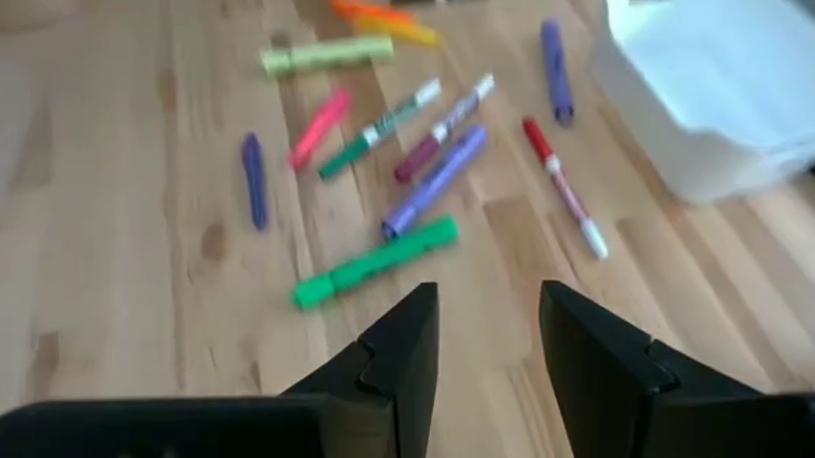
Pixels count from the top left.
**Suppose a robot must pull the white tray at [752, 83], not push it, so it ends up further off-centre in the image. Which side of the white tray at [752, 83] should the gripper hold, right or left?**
right

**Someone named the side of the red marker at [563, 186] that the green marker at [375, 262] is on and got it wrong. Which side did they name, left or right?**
right

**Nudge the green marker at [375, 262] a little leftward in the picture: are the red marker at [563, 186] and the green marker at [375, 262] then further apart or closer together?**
further apart

